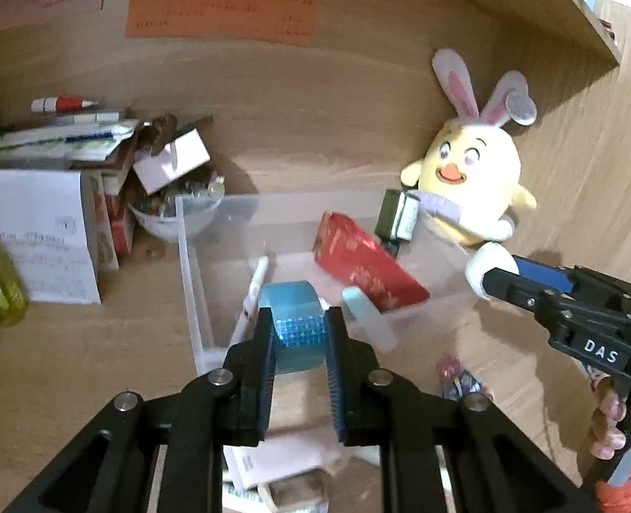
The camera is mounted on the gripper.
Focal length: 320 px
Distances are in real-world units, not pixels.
How far is the point at <57, 153> to the point at <431, 249>? No need to be exact. Don't use digits.

fifteen inches

When you look at this photo, can you tell me which of the two, the point at <127, 102> or the point at <308, 439>, is positioned farther away from the camera that took it?

the point at <127, 102>

What is the Euclidean distance between the point at <127, 102> and the point at <76, 51>? No need to be exact. Don't use digits.

four inches

dist the point at <162, 238> to the point at <308, 439>? No need to be exact. Don't use digits.

ten inches

Does the point at <57, 153> lie farther from the camera than the point at <76, 51>? True or false?

false

From this vantage point, how far off is the point at <431, 249>? No need to be exact. Don't use digits.

thirteen inches

How far back from the lens is the point at <187, 133>? No need to be exact. Don't use digits.

ten inches

How far away does the point at <162, 238> sit from the point where this was shot? No need to be exact. Don't use digits.

twelve inches

